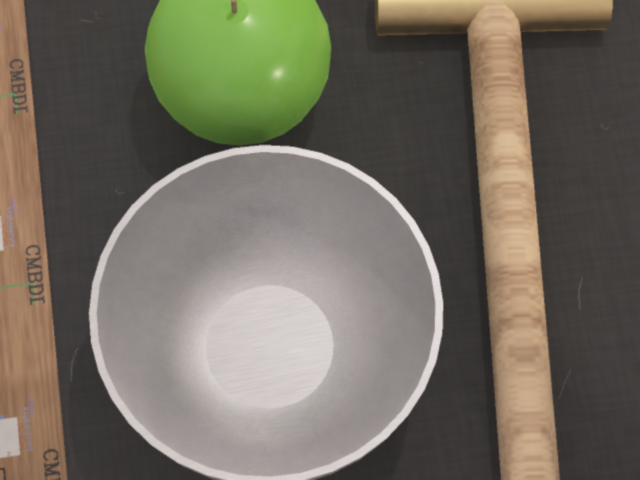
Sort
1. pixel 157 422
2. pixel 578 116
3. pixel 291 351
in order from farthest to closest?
pixel 578 116
pixel 291 351
pixel 157 422

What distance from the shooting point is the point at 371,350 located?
647 mm

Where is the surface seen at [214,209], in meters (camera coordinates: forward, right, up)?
(0.648, -0.046, 0.013)

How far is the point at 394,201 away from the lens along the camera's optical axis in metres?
0.62

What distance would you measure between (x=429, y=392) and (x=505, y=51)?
16.2 centimetres

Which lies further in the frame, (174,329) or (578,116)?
(578,116)

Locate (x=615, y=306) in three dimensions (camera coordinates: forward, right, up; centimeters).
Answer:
(66.6, 13.4, -3.0)

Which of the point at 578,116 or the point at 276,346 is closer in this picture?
the point at 276,346

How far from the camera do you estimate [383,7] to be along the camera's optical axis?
68.9 centimetres

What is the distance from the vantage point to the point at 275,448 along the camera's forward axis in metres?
0.63

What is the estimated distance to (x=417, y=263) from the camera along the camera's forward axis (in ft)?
2.04

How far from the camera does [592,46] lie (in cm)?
71.1

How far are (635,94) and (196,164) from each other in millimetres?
221

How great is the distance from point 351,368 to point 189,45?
15.7 centimetres

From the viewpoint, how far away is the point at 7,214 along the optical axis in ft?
4.96

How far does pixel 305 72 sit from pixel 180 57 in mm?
54

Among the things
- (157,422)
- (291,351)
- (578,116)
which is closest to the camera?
(157,422)

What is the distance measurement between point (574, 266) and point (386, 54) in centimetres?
13.6

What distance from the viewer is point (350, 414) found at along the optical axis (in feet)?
2.08

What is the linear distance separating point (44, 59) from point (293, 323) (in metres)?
0.18

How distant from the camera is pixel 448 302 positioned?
666mm

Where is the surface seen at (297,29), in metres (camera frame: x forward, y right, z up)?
(0.635, -0.010, 0.091)

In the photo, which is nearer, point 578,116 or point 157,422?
point 157,422
